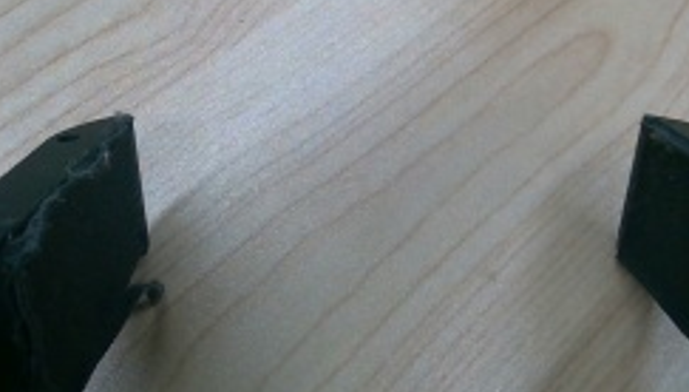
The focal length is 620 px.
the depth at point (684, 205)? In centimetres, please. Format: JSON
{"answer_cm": 7.4}

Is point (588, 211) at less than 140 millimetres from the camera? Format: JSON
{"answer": true}

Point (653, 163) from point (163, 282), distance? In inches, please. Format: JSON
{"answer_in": 2.9}

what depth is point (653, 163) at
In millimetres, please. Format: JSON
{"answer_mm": 80}

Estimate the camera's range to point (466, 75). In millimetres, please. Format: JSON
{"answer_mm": 114}

